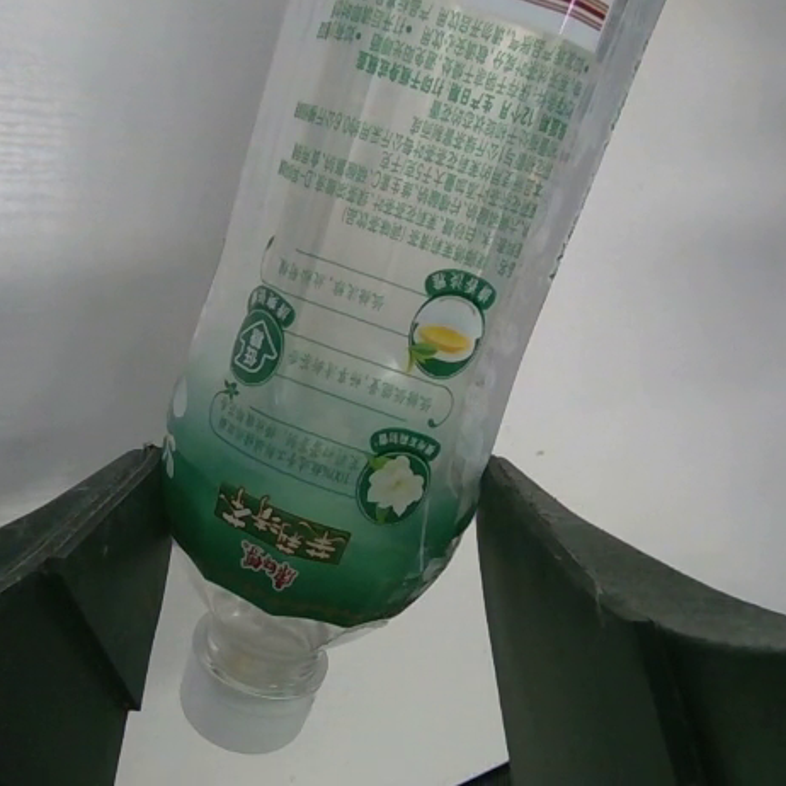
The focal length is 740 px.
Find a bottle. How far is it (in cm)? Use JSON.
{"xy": [455, 72], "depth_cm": 10.3}
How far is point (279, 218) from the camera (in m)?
0.113
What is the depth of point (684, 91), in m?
0.329
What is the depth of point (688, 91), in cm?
33.0
